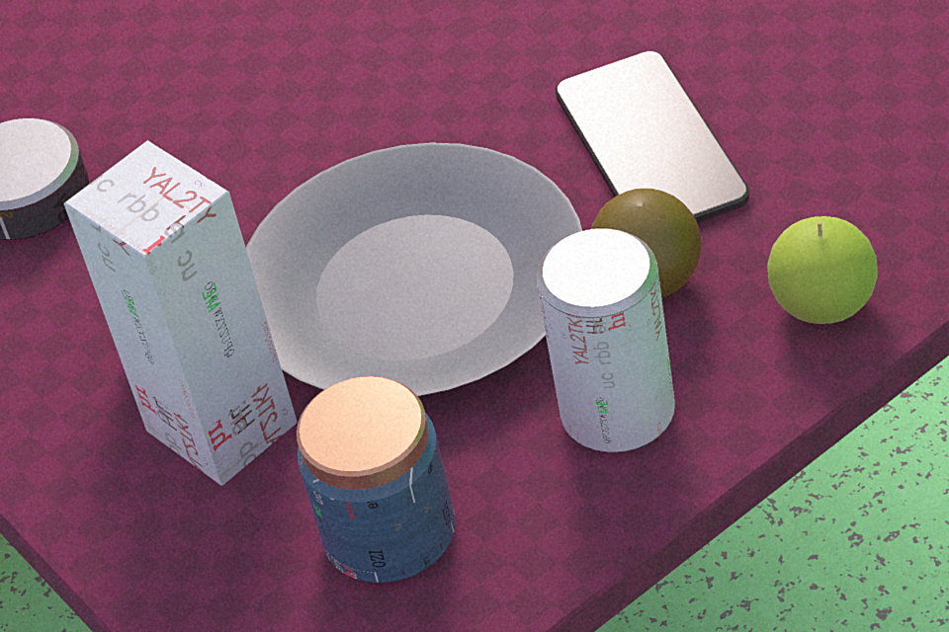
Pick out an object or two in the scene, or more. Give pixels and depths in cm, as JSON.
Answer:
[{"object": "plate", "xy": [409, 266], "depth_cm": 155.5}, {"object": "can", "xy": [607, 339], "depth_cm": 136.1}]

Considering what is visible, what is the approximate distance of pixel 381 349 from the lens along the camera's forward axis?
59.47 inches

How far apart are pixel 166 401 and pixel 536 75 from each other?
375 millimetres

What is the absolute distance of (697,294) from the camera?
4.954 feet

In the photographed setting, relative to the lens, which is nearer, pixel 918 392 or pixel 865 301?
pixel 865 301

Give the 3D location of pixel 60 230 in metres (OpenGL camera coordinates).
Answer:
(-0.266, 0.055, -1.627)

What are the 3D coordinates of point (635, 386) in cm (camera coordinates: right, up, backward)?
(8.9, -3.9, -139.3)

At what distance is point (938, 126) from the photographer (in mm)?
1578

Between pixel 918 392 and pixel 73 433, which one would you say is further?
pixel 918 392

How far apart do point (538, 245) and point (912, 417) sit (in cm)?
95.5

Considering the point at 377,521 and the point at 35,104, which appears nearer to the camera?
the point at 377,521

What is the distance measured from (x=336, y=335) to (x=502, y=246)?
0.12 metres

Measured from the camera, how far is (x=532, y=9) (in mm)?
1710

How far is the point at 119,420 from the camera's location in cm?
150.7

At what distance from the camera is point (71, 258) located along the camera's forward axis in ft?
5.28

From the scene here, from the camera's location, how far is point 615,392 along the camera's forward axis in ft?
4.57

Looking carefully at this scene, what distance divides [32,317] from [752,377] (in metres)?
0.45

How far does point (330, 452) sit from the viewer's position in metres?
1.34
